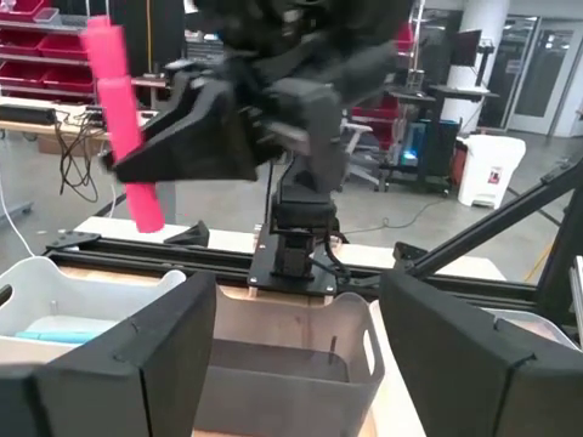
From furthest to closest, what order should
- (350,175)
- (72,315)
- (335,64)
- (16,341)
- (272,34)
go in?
(350,175) → (72,315) → (16,341) → (335,64) → (272,34)

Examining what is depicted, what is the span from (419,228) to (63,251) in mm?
2821

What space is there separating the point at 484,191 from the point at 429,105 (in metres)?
0.919

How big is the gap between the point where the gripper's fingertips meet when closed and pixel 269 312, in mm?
354

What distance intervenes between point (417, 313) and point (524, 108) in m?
5.586

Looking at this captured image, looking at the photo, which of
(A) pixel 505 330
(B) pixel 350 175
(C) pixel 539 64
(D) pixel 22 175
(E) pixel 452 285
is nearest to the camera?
(A) pixel 505 330

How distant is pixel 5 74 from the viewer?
374.1 centimetres

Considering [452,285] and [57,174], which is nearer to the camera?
[452,285]

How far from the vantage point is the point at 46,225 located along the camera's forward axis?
2.482 m

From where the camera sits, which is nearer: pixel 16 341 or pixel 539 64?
pixel 16 341

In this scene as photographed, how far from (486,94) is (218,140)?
3980mm

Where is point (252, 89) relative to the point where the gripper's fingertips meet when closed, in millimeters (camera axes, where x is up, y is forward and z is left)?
(92, 107, 25)

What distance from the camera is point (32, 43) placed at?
149.10 inches

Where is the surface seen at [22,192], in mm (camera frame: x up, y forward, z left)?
(206, 2928, 2111)

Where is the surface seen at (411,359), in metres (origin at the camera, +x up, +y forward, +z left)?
(-0.032, 0.090, -0.027)

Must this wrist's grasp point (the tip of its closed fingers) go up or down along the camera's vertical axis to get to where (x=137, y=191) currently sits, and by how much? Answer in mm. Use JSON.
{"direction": "up", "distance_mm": 36}

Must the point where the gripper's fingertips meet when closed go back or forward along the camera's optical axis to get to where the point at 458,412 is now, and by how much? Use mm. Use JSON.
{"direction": "back", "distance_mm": 36}

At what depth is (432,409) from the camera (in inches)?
3.24

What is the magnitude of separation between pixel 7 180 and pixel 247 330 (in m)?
3.536

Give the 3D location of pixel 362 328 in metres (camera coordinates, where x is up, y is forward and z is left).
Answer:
(-0.116, 0.421, -0.074)

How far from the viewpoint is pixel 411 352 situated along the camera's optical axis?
0.090m

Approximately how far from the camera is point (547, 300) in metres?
0.563

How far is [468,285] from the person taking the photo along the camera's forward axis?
2.000 feet

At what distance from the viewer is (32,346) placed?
0.315 meters

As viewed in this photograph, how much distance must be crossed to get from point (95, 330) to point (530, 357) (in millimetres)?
480

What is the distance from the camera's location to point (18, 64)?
3.747m

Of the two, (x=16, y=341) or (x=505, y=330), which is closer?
(x=505, y=330)
